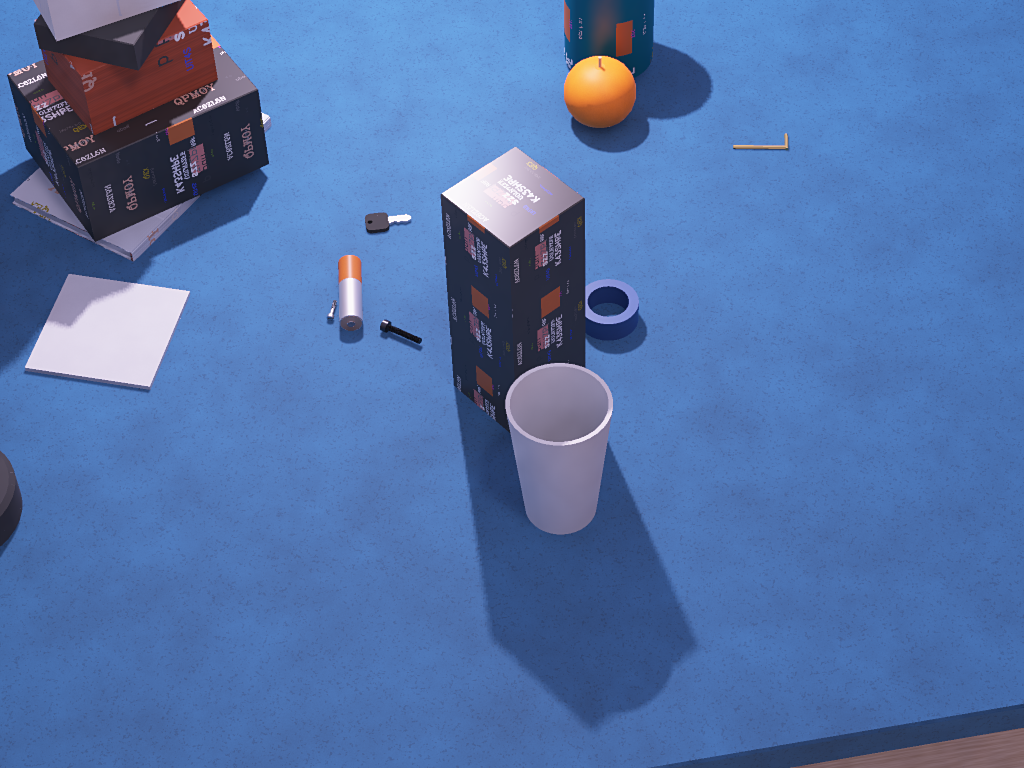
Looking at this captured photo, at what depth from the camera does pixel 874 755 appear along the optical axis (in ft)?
8.397

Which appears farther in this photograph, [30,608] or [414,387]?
[414,387]

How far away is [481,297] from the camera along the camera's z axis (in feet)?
5.293

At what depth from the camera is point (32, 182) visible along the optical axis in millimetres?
1872

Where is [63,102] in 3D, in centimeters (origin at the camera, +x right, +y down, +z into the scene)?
(-35.5, -22.3, 181.1)

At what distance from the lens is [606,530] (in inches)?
64.49

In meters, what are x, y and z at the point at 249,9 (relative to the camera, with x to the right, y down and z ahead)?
(-0.232, -0.331, 2.023)

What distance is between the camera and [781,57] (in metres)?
1.963

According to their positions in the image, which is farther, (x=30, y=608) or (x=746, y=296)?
(x=746, y=296)

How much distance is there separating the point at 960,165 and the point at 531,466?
0.518m

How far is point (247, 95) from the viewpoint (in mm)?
1814

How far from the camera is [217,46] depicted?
1850 mm

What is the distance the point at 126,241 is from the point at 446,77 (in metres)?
0.321

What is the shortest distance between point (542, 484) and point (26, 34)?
721 millimetres

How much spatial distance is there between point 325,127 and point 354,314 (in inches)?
9.18

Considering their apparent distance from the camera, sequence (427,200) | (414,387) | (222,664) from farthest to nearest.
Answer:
(427,200) > (414,387) > (222,664)

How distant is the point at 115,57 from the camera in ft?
5.692
